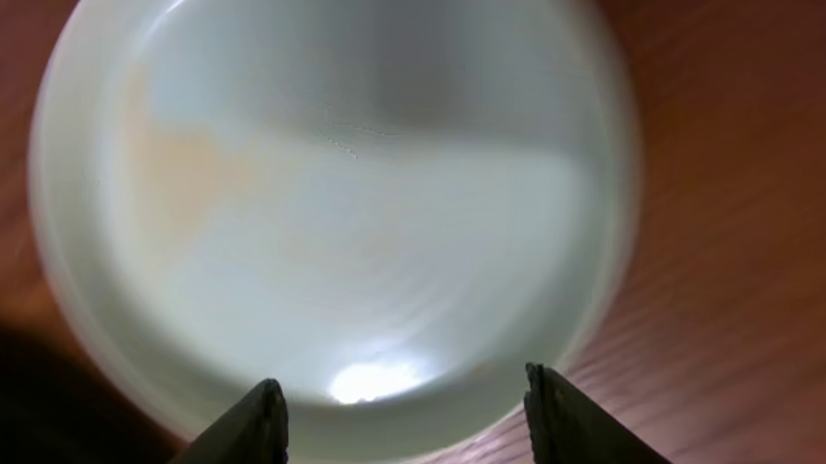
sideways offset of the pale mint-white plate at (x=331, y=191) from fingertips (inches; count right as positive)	-1
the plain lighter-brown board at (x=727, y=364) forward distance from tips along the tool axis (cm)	6
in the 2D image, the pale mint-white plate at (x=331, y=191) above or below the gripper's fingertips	above
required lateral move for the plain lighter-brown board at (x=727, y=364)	right
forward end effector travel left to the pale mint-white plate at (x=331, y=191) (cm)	9
